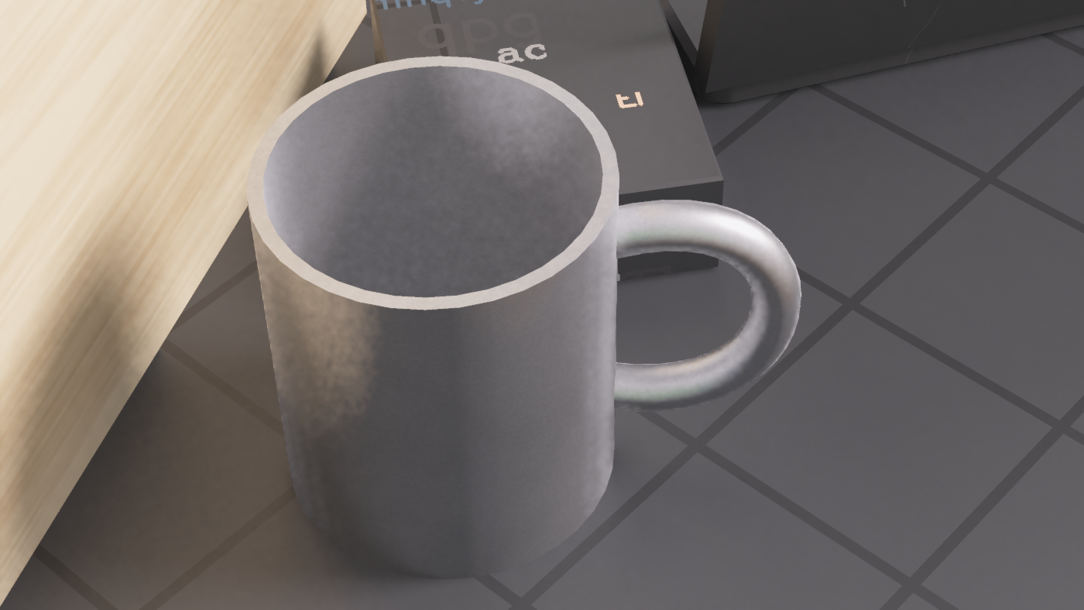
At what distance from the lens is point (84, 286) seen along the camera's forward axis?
433 millimetres

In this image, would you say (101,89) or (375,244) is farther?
(375,244)

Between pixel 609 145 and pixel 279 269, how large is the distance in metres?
0.067

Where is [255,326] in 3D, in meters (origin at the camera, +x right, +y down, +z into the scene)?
(-0.065, 0.005, 0.481)

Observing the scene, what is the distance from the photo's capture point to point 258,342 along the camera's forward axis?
477 mm

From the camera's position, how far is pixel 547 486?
0.420m

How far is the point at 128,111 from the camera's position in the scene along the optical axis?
17.09 inches

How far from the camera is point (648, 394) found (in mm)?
436

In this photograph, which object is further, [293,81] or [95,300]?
[293,81]

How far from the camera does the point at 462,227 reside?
45.2 cm

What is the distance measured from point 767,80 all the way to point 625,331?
8.8 cm

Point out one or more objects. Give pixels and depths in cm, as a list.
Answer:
- mug (482, 376): 38.8 cm

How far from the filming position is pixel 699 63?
0.521m

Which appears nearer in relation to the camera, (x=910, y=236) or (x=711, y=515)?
(x=711, y=515)

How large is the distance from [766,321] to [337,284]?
0.091m

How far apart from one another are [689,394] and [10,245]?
139 mm

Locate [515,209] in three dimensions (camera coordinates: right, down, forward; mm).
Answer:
(-6, -20, 443)

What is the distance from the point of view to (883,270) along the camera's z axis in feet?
1.609
